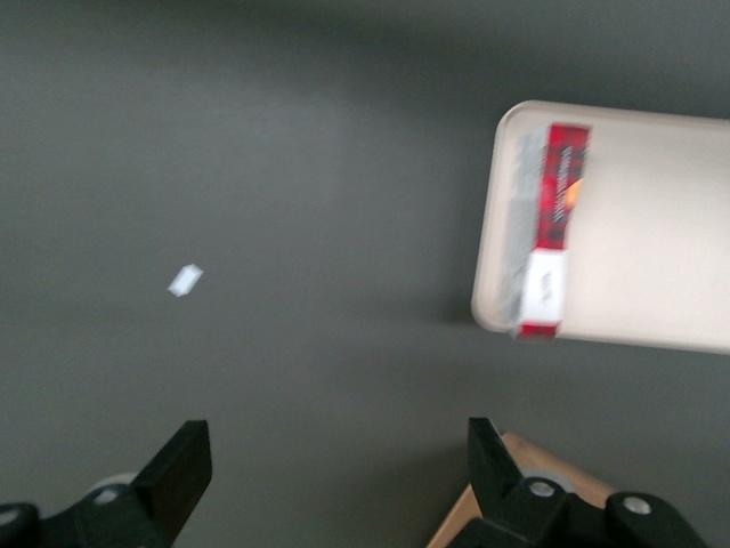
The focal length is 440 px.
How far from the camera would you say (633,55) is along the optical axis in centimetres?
49.3

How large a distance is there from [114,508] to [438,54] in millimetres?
517

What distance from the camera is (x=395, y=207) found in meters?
0.525

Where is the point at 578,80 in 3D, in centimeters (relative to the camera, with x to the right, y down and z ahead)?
(23.9, -22.6, 49.8)

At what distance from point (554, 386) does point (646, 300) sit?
0.504ft

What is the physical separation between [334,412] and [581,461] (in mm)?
335

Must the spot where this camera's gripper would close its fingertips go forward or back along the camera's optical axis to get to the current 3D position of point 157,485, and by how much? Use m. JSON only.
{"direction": "back", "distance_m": 0.050}

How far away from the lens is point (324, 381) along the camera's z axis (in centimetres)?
56.6

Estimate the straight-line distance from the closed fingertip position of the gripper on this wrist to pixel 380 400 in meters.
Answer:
0.421

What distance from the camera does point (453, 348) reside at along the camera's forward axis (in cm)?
55.8

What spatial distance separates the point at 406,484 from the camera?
594 mm

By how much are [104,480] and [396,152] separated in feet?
1.892

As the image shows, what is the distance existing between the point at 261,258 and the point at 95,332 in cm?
23.5

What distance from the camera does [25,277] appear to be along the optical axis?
54.1 cm

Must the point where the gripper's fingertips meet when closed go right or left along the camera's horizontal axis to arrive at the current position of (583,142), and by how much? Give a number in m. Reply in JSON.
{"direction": "right", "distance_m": 0.208}

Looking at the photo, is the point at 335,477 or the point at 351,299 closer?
the point at 351,299

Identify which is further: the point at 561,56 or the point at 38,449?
the point at 38,449

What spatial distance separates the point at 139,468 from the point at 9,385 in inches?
7.73

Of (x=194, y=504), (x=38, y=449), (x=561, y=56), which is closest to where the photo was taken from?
(x=194, y=504)

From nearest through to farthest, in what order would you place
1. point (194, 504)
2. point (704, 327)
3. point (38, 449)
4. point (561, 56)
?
point (194, 504) → point (561, 56) → point (704, 327) → point (38, 449)

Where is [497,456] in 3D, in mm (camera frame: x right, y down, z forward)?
(35, 48, 119)

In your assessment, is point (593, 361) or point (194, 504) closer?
point (194, 504)

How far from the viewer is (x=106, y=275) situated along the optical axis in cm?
54.1

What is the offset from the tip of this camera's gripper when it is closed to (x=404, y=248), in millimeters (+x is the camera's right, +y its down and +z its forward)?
(56, -91, 371)

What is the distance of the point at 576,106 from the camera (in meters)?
0.503

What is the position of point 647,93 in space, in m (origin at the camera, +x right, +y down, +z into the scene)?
(0.318, -0.213, 0.500)

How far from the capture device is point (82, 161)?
51.5 cm
